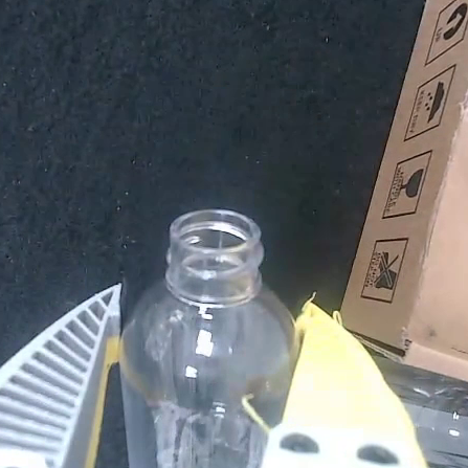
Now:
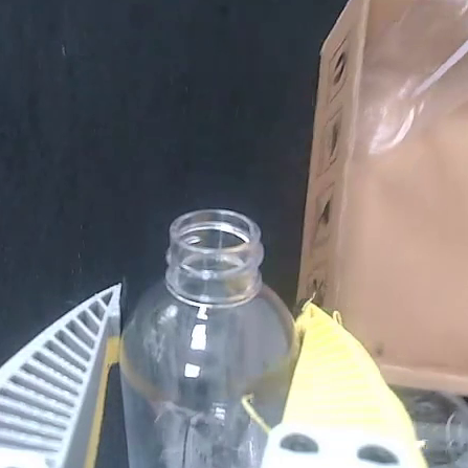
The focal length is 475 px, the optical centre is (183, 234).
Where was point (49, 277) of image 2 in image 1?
[85, 186]
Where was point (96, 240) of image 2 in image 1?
[142, 150]
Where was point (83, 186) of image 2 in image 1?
[133, 84]
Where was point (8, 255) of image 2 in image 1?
[41, 153]
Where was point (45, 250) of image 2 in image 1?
[83, 154]
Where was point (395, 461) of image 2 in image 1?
on the gripper
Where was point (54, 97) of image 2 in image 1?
out of view
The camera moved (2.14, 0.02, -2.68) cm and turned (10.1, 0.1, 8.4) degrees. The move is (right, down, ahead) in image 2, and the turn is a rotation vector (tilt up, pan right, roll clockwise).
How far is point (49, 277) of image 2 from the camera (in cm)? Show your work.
In image 1: (85, 186)
Lens distortion: small
Without the rotation = (85, 186) rotated by (-10.1, -0.1, -8.4) degrees = (84, 285)
Parallax in x = 84 - 49 = 35 px
Pixels from centre = 84 - 183 = -99 px
Depth = (focal length · move right - pixels from centre · move ahead) / parallax = (475 · 2.14 - (-99) · (-2.68)) / 35 = (1016.5 - 265.32) / 35 = 751.18 / 35 = 21.5 cm
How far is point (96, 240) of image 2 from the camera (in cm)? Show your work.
In image 1: (142, 150)
Lens distortion: small
Without the rotation = (142, 150) rotated by (-10.1, -0.1, -8.4) degrees = (136, 241)
Parallax in x = 136 - 96 = 40 px
Pixels from centre = 136 - 183 = -47 px
Depth = (focal length · move right - pixels from centre · move ahead) / parallax = (475 · 2.14 - (-47) · (-2.68)) / 40 = (1016.5 - 125.96) / 40 = 890.54 / 40 = 22.3 cm
